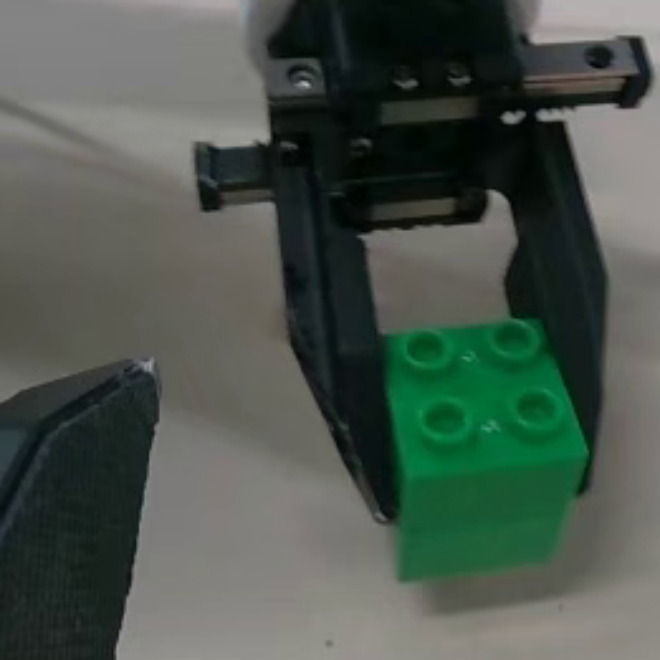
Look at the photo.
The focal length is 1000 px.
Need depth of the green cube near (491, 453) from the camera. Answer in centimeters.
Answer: 17.9 cm
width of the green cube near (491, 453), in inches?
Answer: 1.3 in
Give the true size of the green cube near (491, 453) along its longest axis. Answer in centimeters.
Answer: 4.8 cm
